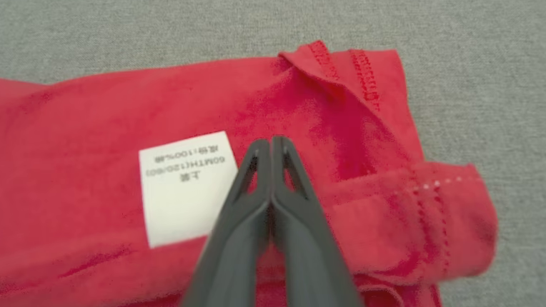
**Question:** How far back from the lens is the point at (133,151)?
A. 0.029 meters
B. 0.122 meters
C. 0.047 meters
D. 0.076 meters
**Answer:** B

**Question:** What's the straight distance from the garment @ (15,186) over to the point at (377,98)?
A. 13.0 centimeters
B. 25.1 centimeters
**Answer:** A

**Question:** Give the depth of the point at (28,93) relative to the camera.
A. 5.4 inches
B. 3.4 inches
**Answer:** A

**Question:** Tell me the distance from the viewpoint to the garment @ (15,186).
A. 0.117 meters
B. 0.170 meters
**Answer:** A

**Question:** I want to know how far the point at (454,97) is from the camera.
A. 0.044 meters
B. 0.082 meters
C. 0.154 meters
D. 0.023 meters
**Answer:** C

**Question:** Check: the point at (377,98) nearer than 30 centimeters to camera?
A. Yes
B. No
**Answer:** A

